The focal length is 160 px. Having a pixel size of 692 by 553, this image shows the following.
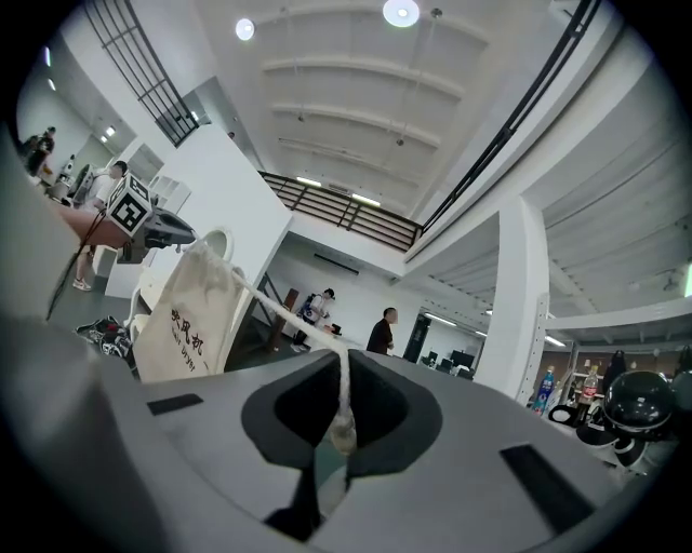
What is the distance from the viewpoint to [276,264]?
4.278m

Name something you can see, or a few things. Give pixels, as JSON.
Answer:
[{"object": "bag", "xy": [190, 312]}]

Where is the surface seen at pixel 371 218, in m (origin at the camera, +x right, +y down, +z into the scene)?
(0.510, -1.158, 3.507)

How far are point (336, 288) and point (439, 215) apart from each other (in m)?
2.882

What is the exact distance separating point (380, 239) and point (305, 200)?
1.969 meters

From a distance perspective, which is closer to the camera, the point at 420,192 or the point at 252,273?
the point at 252,273

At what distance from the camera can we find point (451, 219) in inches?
62.65

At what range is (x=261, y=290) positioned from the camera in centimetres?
177.8

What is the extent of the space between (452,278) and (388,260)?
1270 millimetres

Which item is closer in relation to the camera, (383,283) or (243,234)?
(243,234)

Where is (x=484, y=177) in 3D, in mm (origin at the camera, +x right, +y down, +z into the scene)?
(1139, -781, 1023)

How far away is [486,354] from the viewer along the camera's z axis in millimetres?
652

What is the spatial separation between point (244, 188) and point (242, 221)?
1.715 ft

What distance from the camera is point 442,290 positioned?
311.7 centimetres

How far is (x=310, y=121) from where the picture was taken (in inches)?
161.34

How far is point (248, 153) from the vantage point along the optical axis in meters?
4.868

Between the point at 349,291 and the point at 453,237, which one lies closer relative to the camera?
the point at 453,237

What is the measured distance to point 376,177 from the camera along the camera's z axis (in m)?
5.397
